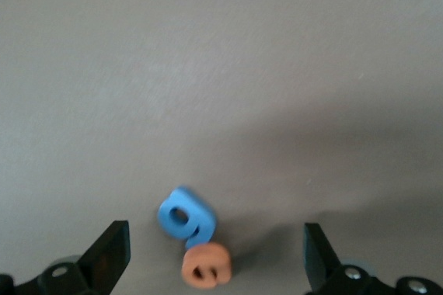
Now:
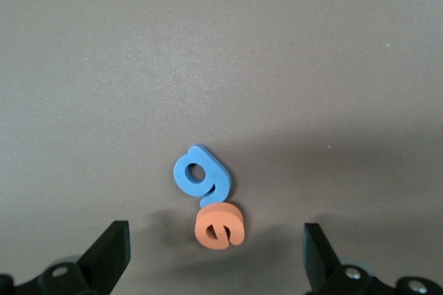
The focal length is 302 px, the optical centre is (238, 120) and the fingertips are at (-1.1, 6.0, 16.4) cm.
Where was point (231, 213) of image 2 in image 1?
[216, 255]
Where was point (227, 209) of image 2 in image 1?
[211, 251]
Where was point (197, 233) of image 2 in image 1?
[183, 275]
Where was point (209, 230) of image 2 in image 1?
[195, 272]
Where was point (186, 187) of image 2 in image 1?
[170, 230]
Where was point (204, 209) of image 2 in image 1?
[189, 252]
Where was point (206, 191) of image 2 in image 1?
[190, 233]
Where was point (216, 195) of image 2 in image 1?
[201, 235]
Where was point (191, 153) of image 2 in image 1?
[173, 197]
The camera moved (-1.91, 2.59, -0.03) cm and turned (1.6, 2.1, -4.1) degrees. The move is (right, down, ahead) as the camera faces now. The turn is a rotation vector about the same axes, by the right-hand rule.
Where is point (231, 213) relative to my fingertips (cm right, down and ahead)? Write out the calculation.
In image 1: (216, 255)
Lens distortion: small
With the camera's turn undone = (216, 255) rotated by (-1.6, -2.1, 4.1) degrees = (194, 263)
Shift in y = 263 − 213 = 50 px
Pixels from centre = 263 − 120 = 143 px
Depth = (focal length × move down − pixels from centre × move ahead) / shift = (302 × 2.59 − 143 × (-0.03)) / 50 = (782.18 − (-4.29)) / 50 = 786.47 / 50 = 15.7 cm
Right of the camera = (x − centre x) × depth / focal length = (231 − 238) × 15.7 / 302 = -0.4 cm
Down from the camera = (y − centre y) × depth / focal length = (213 − 120) × 15.7 / 302 = 4.8 cm
From the fingertips = (right, down, depth) − fingertips = (-0.4, 4.8, 15.7) − (-1.1, 6.0, 16.4) = (0.7, -1.2, -0.7) cm
Would the fingertips close on that exact spot? maybe
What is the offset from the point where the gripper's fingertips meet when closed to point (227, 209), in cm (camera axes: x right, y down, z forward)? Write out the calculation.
In image 1: (211, 251)
Lens distortion: small
With the camera's turn undone = (211, 251) rotated by (-1.6, -2.1, 4.1) degrees = (190, 259)
Shift in y = 259 − 209 = 50 px
Pixels from centre = 259 − 120 = 139 px
Depth = (focal length × move down − pixels from centre × move ahead) / shift = (302 × 2.59 − 139 × (-0.03)) / 50 = (782.18 − (-4.17)) / 50 = 786.35 / 50 = 15.7 cm
Right of the camera = (x − centre x) × depth / focal length = (227 − 238) × 15.7 / 302 = -0.6 cm
Down from the camera = (y − centre y) × depth / focal length = (209 − 120) × 15.7 / 302 = 4.6 cm
From the fingertips = (right, down, depth) − fingertips = (-0.6, 4.6, 15.7) − (-1.1, 6.0, 16.4) = (0.5, -1.4, -0.7) cm
Would the fingertips close on that exact spot? maybe
